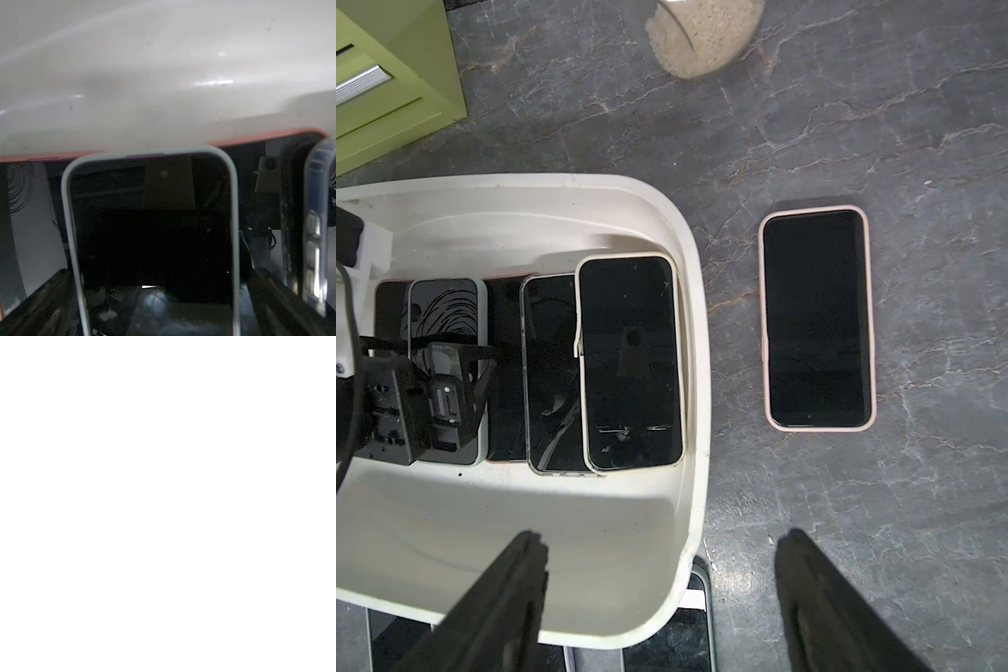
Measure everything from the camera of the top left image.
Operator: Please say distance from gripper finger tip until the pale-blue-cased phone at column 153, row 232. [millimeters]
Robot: That's about 30 millimeters.
